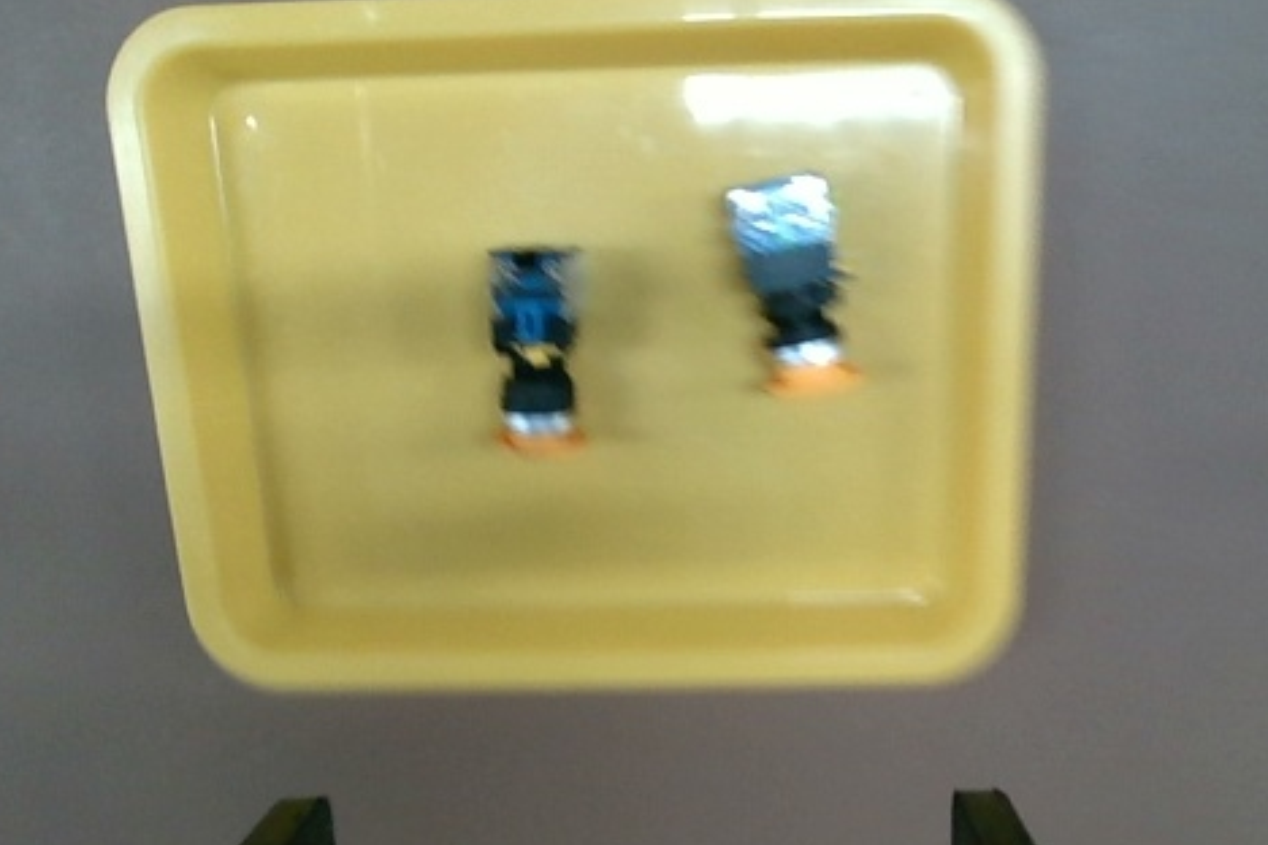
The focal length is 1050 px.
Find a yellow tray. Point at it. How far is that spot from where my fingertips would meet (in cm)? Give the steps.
Where the fingertips would meet: pixel (644, 811), depth ≈ 16.4 cm
Yellow tray: pixel (331, 155), depth ≈ 40.1 cm
Ahead = object depth - fingertip depth = 40.1 - 16.4 = 23.7 cm
Right of the fingertips ≈ -13.6 cm
Down from the fingertips ≈ -16.5 cm
Total distance = √(ahead² + right² + down²) = √(23.7² + (-13.6)² + (-16.5)²) = 31.9 cm
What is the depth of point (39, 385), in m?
0.43
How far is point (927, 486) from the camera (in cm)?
42.3
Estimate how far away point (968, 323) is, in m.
0.40
